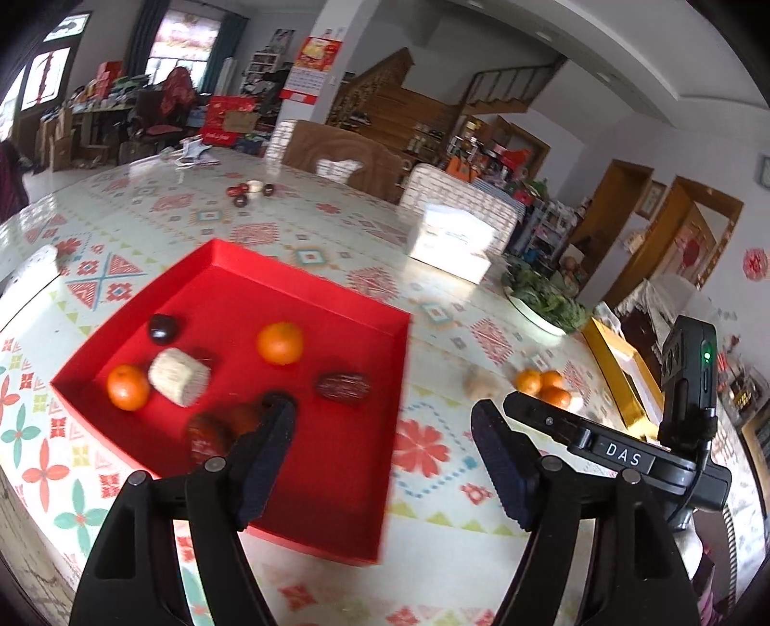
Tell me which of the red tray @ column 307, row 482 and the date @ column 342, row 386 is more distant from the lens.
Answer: the date
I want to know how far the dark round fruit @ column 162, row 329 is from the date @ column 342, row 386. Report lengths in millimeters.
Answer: 152 millimeters
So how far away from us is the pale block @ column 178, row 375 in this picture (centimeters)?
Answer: 15.6 centimeters
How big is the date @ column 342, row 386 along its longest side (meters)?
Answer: 0.041 meters
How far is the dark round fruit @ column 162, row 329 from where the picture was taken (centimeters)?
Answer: 18.5 centimeters
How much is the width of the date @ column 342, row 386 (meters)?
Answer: 0.023 meters
